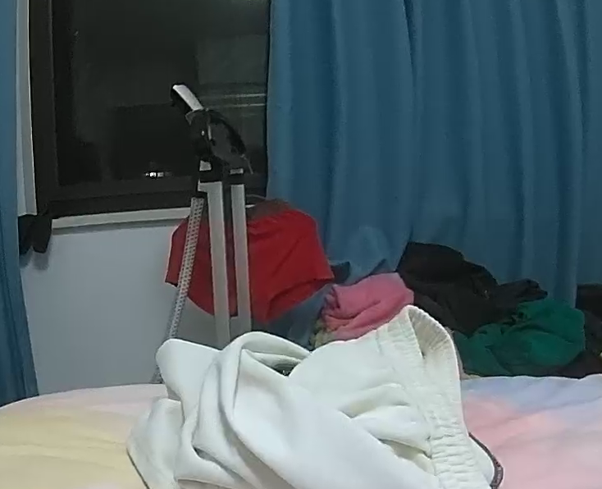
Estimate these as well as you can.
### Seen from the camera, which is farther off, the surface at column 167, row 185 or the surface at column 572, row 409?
The surface at column 167, row 185

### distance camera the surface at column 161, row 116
7.1 feet

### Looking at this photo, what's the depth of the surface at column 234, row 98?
7.2 feet

